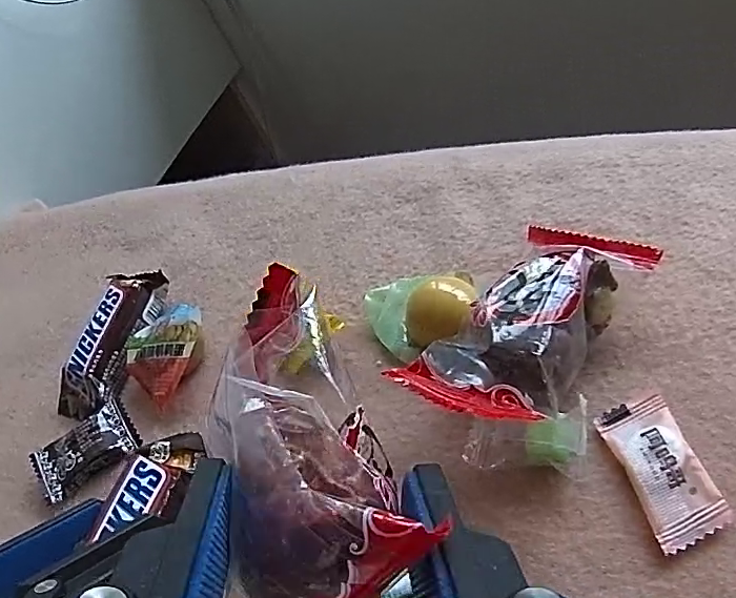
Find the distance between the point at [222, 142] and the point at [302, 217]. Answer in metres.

0.613 m

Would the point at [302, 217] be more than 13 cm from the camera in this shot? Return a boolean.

true

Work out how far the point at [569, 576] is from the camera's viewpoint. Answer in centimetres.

15.8 cm

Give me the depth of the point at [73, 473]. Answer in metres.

0.243 m

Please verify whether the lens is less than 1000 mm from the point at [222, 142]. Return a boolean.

true

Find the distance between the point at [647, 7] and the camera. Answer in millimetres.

588 mm

